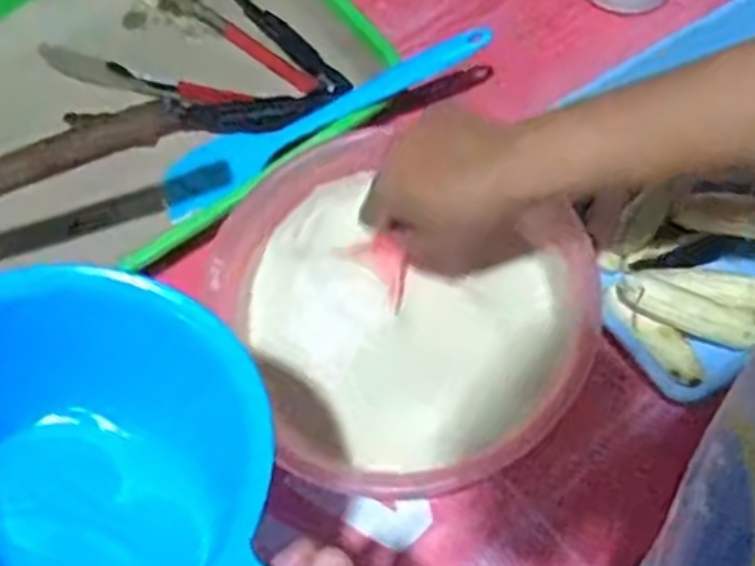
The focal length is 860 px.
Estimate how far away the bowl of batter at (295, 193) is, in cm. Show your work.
Edge pixels: (205, 298), (600, 298)
Physical size ~ 25.8 cm
Size in the image = 600 - 205 = 395 px
Distance = focal length * physical size / size in the image = 860 * 25.8 / 395 = 56.2 cm
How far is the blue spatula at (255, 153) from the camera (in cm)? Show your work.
Edge pixels: (165, 207), (489, 28)
Physical size ~ 27.2 cm
Size in the image = sqrt((489 - 165)**2 + (207 - 28)**2) = 370 px
Distance = focal length * physical size / size in the image = 860 * 27.2 / 370 = 63.2 cm
